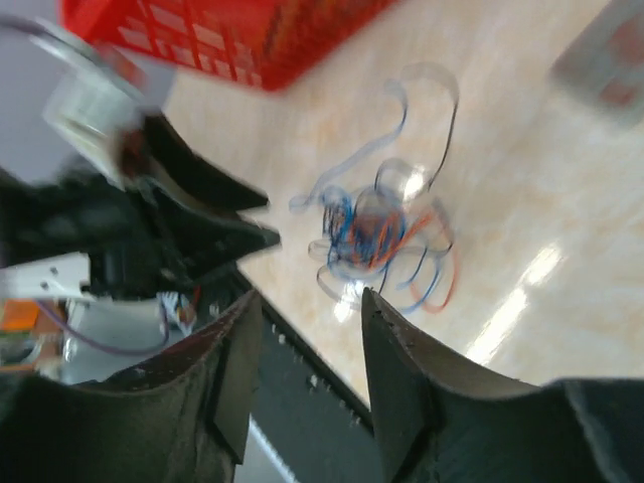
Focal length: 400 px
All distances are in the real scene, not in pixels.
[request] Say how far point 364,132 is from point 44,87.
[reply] 51.4 centimeters
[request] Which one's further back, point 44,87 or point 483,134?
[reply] point 44,87
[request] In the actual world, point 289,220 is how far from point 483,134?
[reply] 23.9 centimeters
